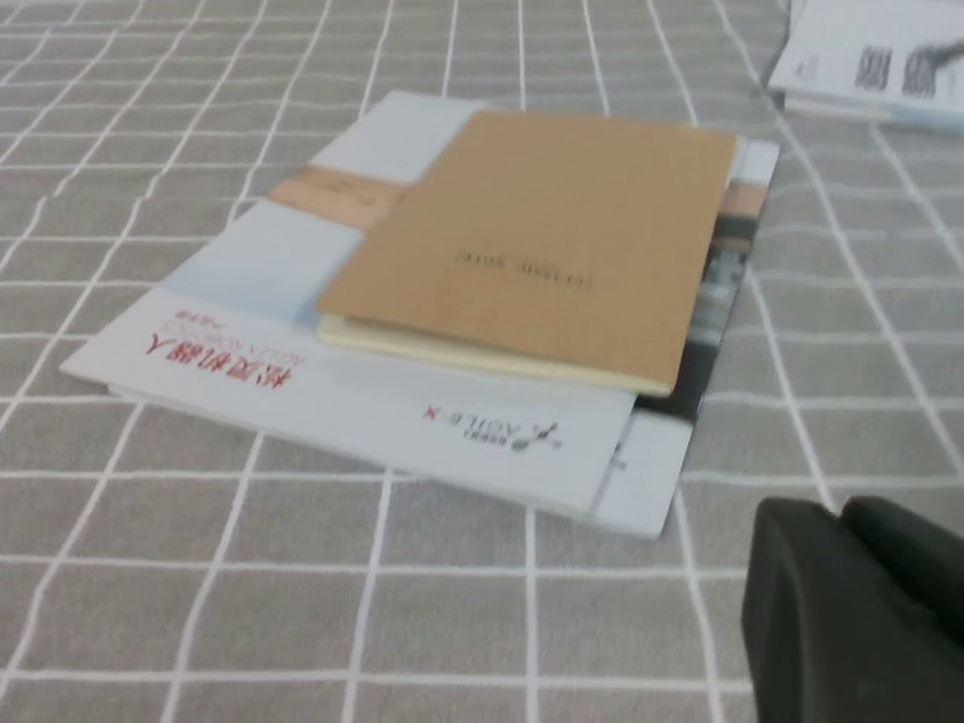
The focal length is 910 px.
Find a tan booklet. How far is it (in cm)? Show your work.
Position in the image: (544, 255)
Edges: (381, 217), (703, 266)
Size in pixels = sqrt((703 - 381)^2 + (266 - 217)^2) = 326 px
Real size: about 14.4 cm
Distance = focal length * real size / size in pixels = 910 * 14.4 / 326 = 40.2 cm
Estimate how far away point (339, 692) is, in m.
0.250
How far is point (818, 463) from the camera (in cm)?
31.2
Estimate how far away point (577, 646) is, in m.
0.259
